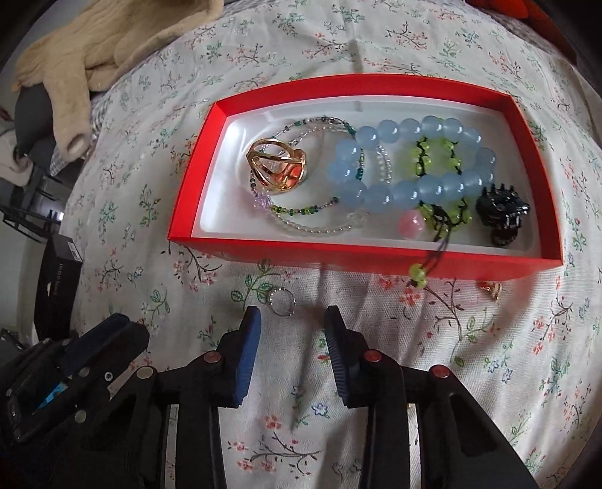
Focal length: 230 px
(1) What distance is point [398, 102] from the camera at?
Solution: 9.4 cm
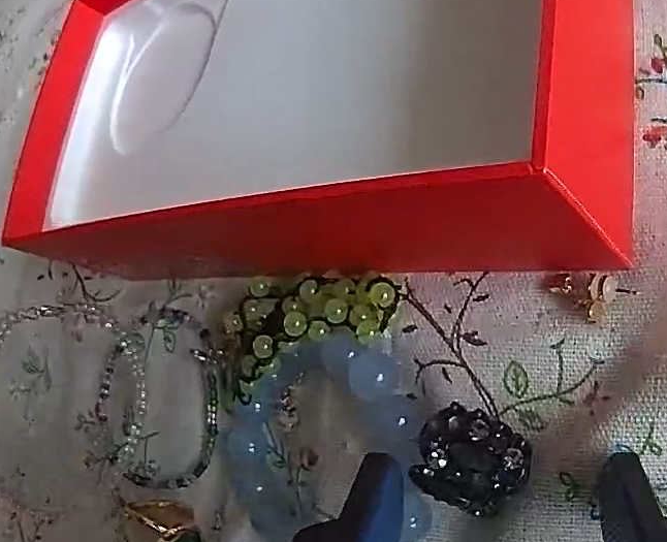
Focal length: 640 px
(2) What distance is point [330, 365] from the camera at?
Solution: 15.7 cm
